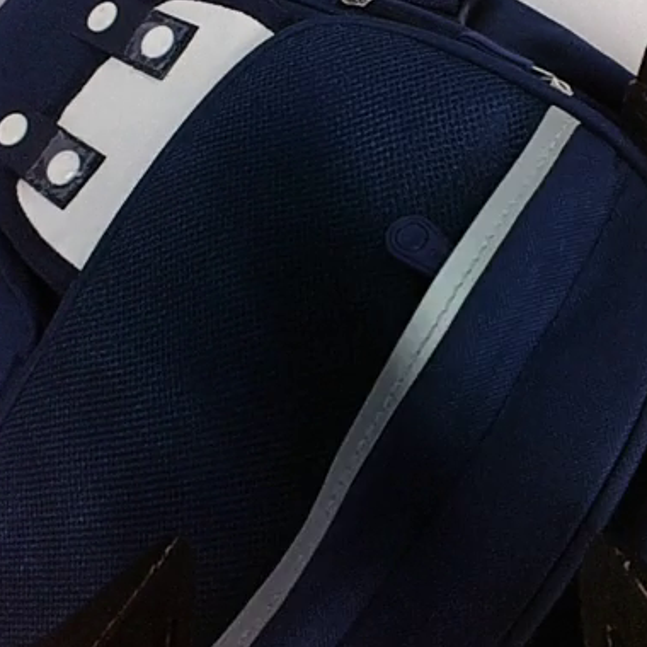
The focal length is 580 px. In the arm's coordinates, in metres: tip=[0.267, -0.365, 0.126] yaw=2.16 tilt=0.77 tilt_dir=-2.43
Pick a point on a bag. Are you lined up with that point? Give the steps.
Bag: at (280, 256)
Spot straight below the gripper: (414, 540)
Error right in the picture ≈ -0.033 m
Error up in the picture ≈ 0.069 m
Picture right, in the arm's axes = (cos(yaw), sin(yaw)) = (cos(2.16), sin(2.16)) = (-0.556, 0.831)
Picture up, in the arm's axes = (-sin(yaw), cos(yaw)) = (-0.831, -0.556)
Move = error right · picture right + error up · picture up = -0.033 · (-0.556, 0.831) + 0.069 · (-0.831, -0.556) = (-0.039, -0.066) m
Target = tip + move = (0.267, -0.365) + (-0.039, -0.066) = (0.228, -0.431) m
Distance to move = √((-0.039)² + (-0.066)²) = 0.077 m
Lined up (within 0.02 m)? 0.077 ≥ 0.02, so no
